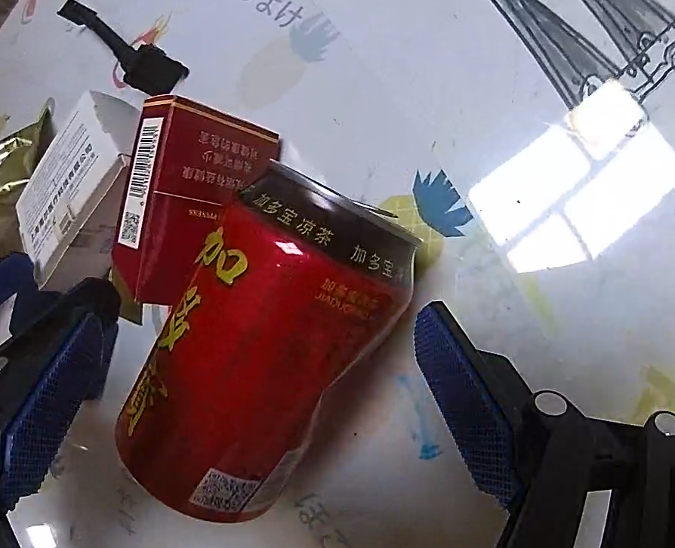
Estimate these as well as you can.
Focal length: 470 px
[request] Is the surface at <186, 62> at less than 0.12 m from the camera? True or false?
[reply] false
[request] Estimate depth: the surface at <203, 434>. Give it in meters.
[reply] around 0.120 m
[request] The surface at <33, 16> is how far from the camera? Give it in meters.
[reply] around 0.345 m
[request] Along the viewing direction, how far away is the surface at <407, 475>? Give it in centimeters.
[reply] around 15.7 cm
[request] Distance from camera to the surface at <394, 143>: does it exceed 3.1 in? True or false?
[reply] true
